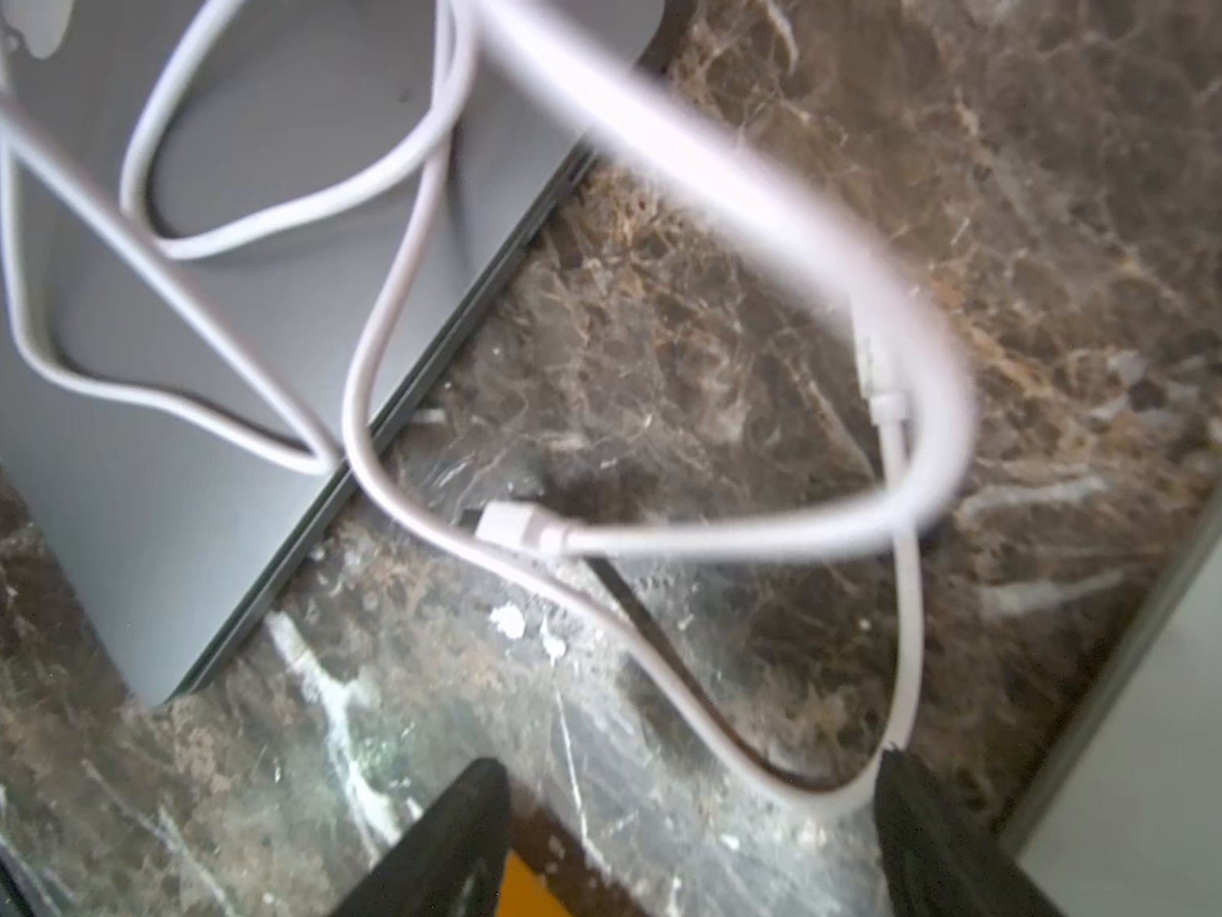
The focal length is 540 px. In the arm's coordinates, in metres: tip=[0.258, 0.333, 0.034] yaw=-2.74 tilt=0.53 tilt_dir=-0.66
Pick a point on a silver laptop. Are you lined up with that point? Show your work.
Silver laptop: pixel (179, 529)
Spot straight below the gripper: (722, 729)
Error right in the image ~ -0.142 m
Error up in the image ~ 0.036 m
Image right, in the arm's axes = (cos(yaw), sin(yaw)) = (cos(-2.74), sin(-2.74)) = (-0.920, -0.391)
Image up, in the arm's axes = (-sin(yaw), cos(yaw)) = (0.391, -0.920)
Move = error right * image right + error up * image up = -0.142 * (-0.920, -0.391) + 0.036 * (0.391, -0.920) = (0.145, 0.022) m
Target = tip + move = (0.258, 0.333) + (0.145, 0.022) = (0.403, 0.355) m
Distance to move = sqrt(0.145**2 + 0.022**2) = 0.147 m
Lined up (within 0.02 m)? 0.147 >= 0.02, so no
